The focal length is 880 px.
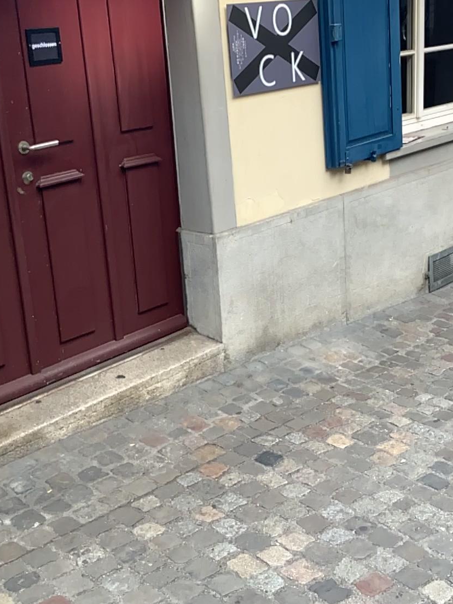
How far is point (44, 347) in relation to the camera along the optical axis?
357 centimetres

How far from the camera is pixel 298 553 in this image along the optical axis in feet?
8.63

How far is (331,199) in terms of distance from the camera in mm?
4324

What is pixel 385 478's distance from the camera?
9.95ft

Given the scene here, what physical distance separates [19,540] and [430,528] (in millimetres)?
1251

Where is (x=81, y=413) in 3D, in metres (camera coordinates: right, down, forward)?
(-0.56, 0.43, 3.44)

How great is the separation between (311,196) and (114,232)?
1.05m

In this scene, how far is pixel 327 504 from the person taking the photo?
9.50ft

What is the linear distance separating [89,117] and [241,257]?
3.03ft

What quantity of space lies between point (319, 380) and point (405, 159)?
1.55 m

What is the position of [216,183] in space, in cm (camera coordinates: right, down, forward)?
(-4, -51, 376)

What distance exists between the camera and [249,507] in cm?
289

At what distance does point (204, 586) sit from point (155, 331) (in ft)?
5.35

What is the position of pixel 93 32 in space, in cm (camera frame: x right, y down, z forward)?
(-52, -106, 341)

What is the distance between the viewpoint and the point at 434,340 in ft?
14.3

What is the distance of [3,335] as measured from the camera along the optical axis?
11.2 feet

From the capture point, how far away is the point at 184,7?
3.62m
